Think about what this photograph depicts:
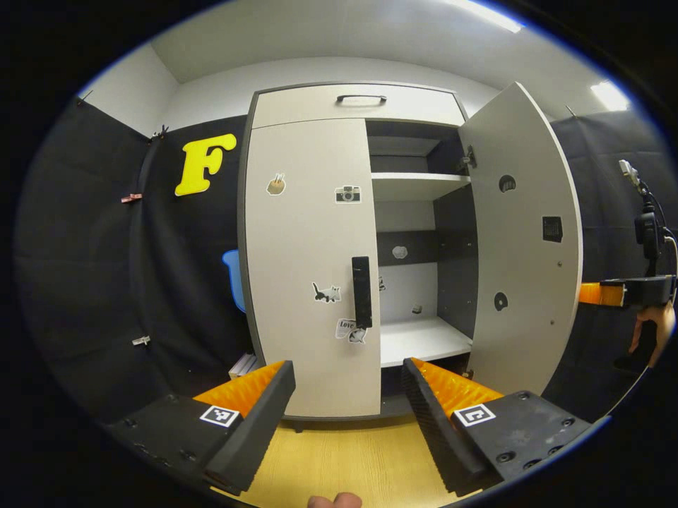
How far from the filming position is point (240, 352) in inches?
33.38

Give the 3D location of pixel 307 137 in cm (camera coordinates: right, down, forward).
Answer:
(-6.9, -28.2, 41.9)

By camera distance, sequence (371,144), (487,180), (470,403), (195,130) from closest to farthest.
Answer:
(470,403) → (487,180) → (371,144) → (195,130)

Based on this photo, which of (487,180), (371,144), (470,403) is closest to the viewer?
(470,403)

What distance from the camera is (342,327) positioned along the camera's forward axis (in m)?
0.43

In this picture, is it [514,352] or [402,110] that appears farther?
[402,110]

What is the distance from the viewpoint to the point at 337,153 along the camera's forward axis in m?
0.42

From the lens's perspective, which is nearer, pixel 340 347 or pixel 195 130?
pixel 340 347

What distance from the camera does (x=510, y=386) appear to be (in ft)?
0.86

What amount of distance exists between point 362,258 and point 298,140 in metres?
0.31

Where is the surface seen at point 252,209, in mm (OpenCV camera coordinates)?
(-174, -100, 422)

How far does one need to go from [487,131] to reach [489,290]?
376 mm

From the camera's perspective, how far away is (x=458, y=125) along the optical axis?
0.41 meters

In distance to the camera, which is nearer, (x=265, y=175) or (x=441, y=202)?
(x=265, y=175)

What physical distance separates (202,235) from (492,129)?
1011 millimetres

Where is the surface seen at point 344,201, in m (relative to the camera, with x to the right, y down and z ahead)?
(0.010, -0.114, 0.421)

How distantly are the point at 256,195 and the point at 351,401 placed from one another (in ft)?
1.90

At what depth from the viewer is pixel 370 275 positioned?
42.1 cm

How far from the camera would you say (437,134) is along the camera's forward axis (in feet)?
1.55

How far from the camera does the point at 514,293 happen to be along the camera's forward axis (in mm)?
309

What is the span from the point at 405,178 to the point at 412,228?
0.949 ft

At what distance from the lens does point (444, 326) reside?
0.62 m

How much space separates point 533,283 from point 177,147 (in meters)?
1.35
